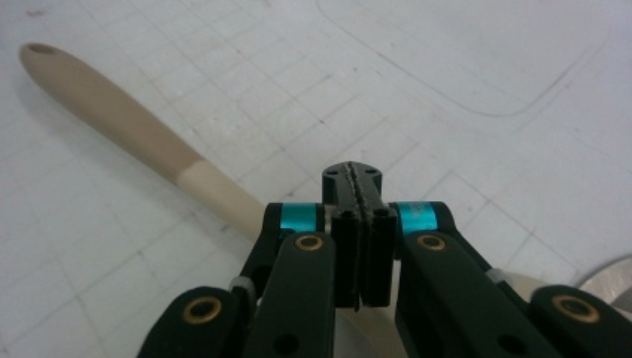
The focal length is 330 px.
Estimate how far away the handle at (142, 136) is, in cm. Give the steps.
Real size ≈ 1.9 cm
Opposite edges: (131, 153), (156, 118)
Apparent size = √((156 − 131)² + (153 − 118)²) = 43 px
Distance = focal length × real size / apparent size = 330 × 1.9 / 43 = 14.6 cm
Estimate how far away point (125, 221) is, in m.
0.129
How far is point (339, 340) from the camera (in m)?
0.096
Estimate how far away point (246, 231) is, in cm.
12.2
